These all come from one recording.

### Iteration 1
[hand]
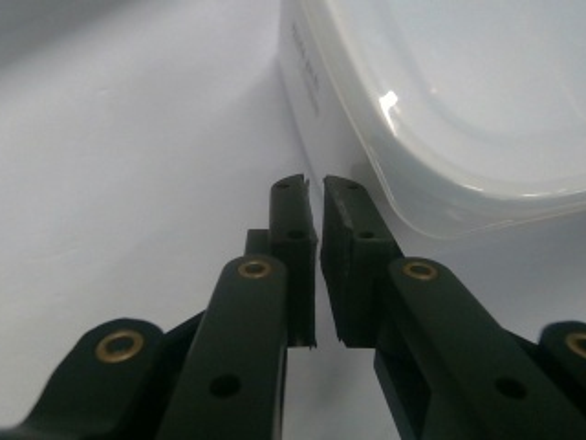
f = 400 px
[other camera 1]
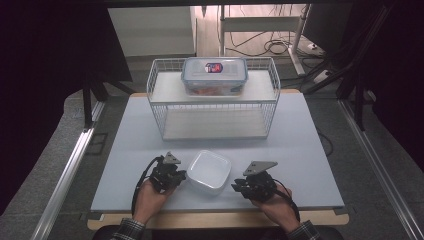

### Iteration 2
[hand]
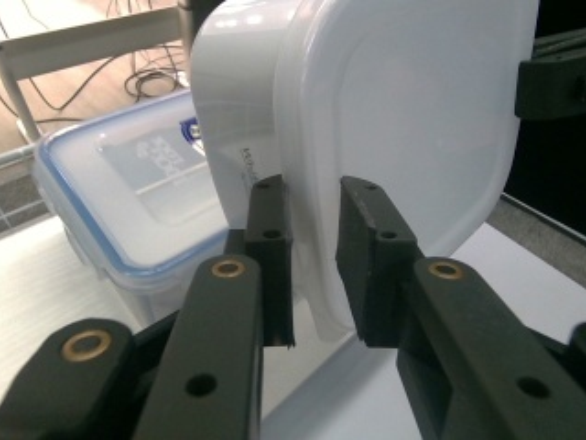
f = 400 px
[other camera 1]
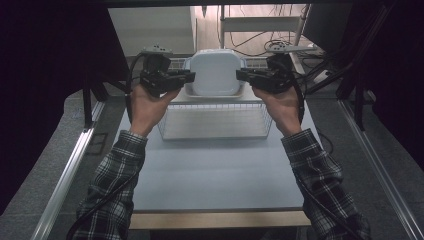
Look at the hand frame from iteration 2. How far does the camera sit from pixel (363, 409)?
~39.0 centimeters
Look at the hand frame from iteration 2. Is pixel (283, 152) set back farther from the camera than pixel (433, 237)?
no
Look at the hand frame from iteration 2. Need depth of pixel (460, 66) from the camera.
~15.9 centimeters
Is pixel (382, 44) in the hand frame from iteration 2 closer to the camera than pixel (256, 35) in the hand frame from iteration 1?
yes
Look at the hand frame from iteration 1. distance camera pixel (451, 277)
~7.5 centimeters
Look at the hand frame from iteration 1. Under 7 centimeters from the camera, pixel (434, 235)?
no
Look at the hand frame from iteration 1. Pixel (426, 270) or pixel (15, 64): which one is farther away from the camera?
pixel (15, 64)
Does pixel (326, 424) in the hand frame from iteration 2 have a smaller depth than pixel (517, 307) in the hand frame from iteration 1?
no
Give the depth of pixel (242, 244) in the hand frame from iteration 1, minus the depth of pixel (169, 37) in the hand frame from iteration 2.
-161.5 centimeters
